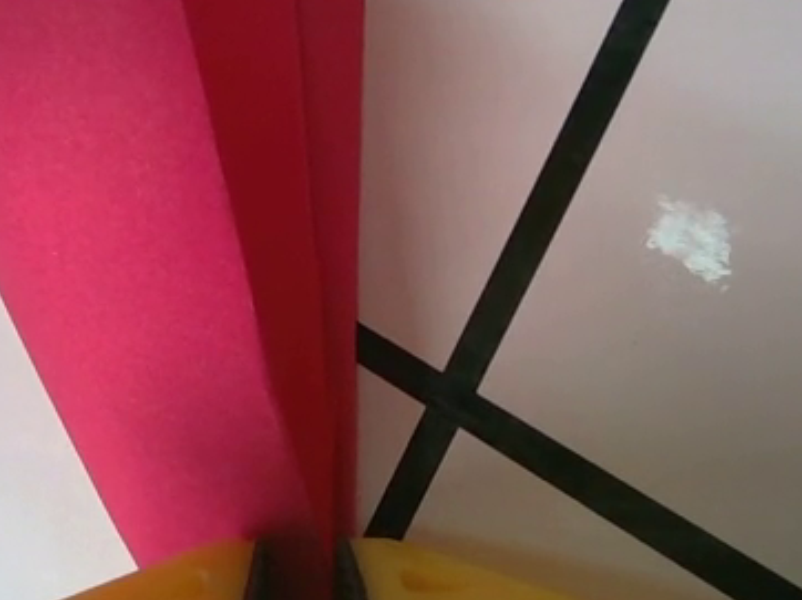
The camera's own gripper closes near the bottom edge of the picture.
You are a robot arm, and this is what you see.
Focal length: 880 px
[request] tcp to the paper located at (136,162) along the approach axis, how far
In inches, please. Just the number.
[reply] 0.4
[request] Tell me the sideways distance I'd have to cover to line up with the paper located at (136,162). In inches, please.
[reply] 0.6 to the left
